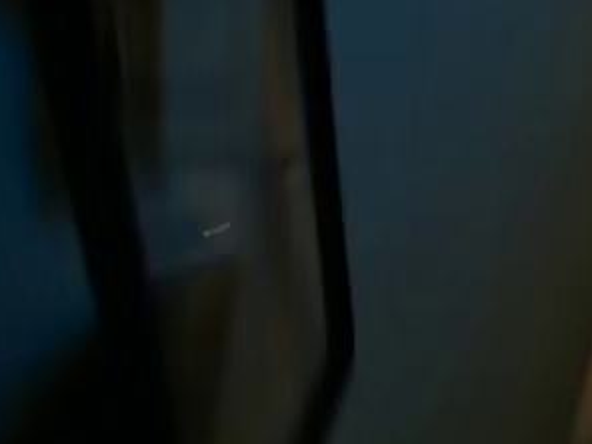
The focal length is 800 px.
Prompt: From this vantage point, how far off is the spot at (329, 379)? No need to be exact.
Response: Its depth is about 17 cm.

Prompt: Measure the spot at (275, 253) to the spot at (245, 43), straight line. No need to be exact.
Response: That's roughly 5 cm.

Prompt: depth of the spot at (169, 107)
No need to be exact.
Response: Roughly 11 cm.

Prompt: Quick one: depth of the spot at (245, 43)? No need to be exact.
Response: 11 cm.

